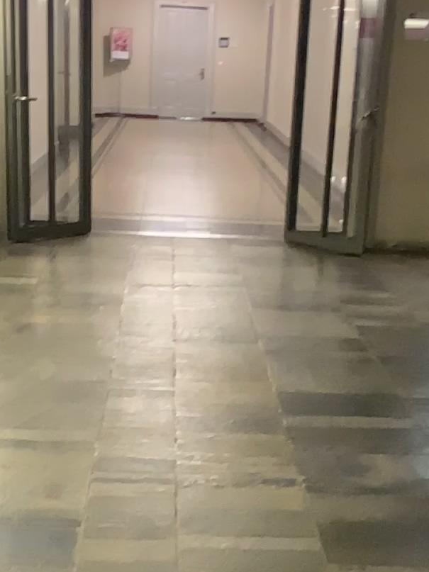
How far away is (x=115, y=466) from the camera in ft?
13.5

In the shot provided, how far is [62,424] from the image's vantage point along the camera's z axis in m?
4.56

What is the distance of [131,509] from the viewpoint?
3732mm

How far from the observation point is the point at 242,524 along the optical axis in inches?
144
